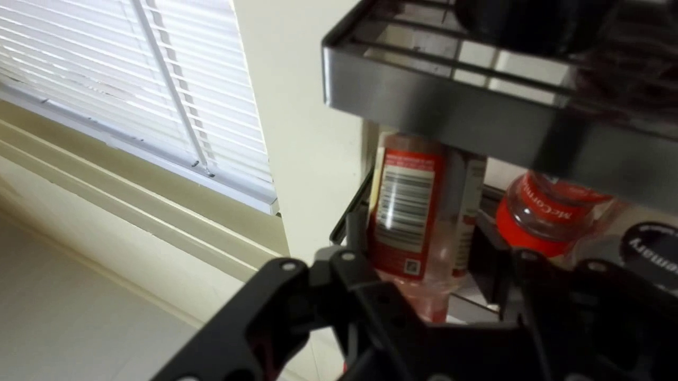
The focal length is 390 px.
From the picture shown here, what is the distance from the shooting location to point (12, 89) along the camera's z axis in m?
0.771

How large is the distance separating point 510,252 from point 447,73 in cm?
6.2

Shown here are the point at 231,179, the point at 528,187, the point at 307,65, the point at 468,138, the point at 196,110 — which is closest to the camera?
the point at 468,138

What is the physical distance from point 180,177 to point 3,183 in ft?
2.334

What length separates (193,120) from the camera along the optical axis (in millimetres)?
526

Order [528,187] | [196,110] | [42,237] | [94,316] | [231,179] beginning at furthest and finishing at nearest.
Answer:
[42,237], [94,316], [231,179], [196,110], [528,187]

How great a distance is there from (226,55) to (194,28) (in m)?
0.040

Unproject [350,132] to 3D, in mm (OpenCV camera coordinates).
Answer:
(6, -40, 256)

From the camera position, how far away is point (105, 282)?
1.308 metres

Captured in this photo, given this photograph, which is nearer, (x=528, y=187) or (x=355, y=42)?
(x=355, y=42)

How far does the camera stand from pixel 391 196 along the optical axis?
0.144 meters

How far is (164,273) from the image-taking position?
37.97 inches

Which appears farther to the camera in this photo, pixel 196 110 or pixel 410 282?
pixel 196 110

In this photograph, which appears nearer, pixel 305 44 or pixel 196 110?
pixel 305 44

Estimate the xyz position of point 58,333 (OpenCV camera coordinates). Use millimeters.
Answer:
(-883, 441, 1214)

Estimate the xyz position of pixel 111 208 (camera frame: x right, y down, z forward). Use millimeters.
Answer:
(-416, 30, 704)

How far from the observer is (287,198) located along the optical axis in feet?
1.188

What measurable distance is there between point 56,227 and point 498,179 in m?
1.340

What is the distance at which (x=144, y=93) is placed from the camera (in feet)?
1.782

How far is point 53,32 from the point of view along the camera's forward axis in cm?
54.8

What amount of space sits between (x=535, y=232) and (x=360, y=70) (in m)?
0.137

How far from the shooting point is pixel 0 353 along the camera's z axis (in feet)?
3.871

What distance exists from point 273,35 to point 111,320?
51.98 inches
